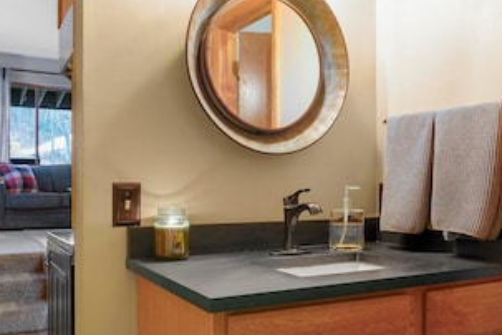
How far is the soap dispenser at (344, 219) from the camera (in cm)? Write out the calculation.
Edges: (347, 185), (346, 252)
Actual size ≈ 21.8 cm
Size in pixels = √((347 - 346)² + (252 - 185)²) = 67 px
Focal length ≈ 500 px
Depth = focal length · actual size / size in pixels = 500 · 21.8 / 67 = 162.7 cm
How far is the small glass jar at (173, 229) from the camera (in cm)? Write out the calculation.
Edges: (171, 206), (171, 259)
Actual size ≈ 15.1 cm
Size in pixels = 259 - 206 = 53 px
Depth = focal length · actual size / size in pixels = 500 · 15.1 / 53 = 142.5 cm
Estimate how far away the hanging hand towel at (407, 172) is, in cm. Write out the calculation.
Edges: (410, 113), (403, 234)
Actual size ≈ 38.5 cm
Size in pixels = √((410 - 403)² + (234 - 113)²) = 121 px
Depth = focal length · actual size / size in pixels = 500 · 38.5 / 121 = 159.1 cm
